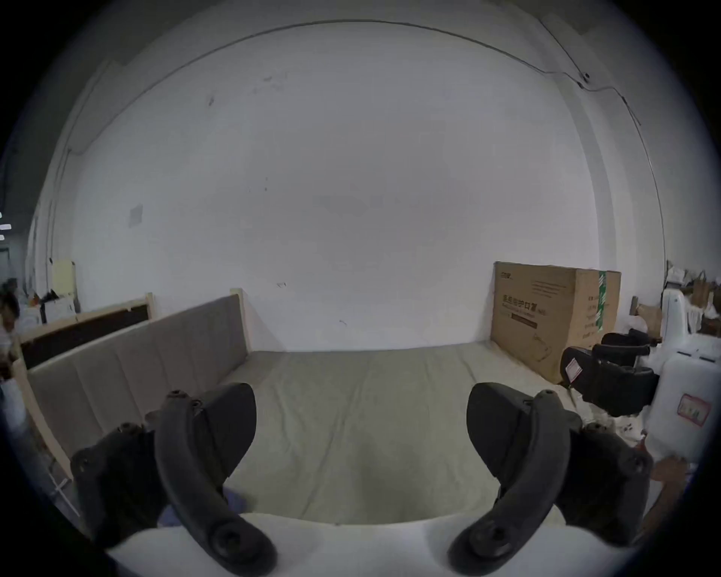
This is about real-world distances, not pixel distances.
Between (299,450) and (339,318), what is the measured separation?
738 mm

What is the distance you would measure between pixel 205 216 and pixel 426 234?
4.308 feet

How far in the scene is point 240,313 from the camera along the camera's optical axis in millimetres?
1029

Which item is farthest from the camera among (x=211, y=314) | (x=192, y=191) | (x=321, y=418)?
(x=192, y=191)

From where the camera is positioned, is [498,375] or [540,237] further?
[540,237]

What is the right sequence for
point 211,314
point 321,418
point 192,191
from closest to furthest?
1. point 321,418
2. point 211,314
3. point 192,191

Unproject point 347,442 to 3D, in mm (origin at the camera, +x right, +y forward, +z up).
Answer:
(-38, 531, -455)

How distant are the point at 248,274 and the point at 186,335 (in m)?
0.566

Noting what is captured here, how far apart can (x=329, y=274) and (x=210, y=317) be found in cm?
62.7

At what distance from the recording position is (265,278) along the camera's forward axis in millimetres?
1111

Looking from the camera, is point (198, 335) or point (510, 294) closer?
point (198, 335)

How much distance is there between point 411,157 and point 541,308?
103.4 centimetres

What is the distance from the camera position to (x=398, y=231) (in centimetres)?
109.2

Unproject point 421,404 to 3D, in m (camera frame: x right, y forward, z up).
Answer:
(0.224, 0.696, -0.422)

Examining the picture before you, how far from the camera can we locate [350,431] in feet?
1.892

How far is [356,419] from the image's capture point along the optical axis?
0.637 m

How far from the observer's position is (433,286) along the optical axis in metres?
1.145

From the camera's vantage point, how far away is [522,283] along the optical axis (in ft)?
3.051

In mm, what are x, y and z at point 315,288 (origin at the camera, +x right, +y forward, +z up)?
(-242, 1128, 7)

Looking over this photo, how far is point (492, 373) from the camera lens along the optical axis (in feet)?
2.694

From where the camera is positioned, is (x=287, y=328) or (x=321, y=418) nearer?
(x=321, y=418)

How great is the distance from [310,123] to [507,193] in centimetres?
126.1

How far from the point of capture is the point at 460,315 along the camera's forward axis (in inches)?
46.38
